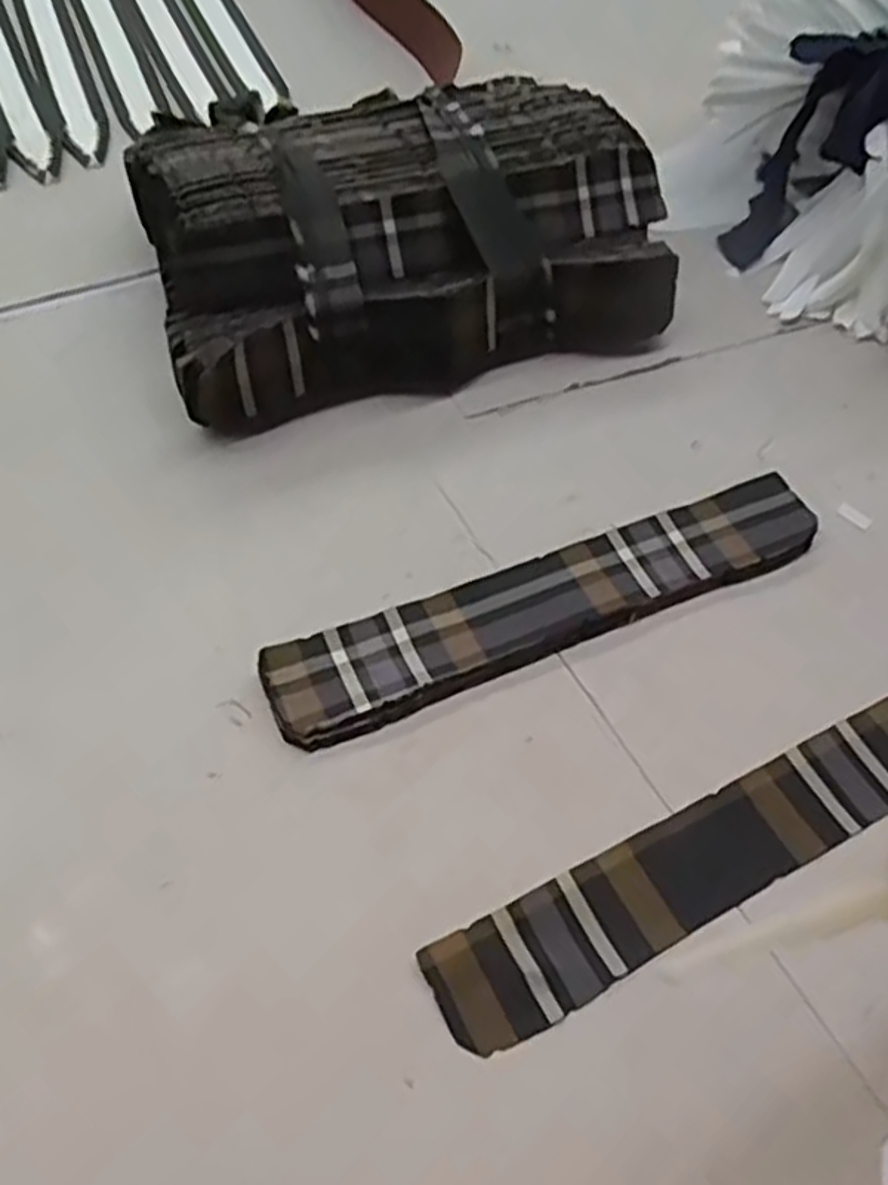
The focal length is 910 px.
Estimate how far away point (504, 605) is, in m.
0.39
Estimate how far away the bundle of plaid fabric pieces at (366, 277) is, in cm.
49.9
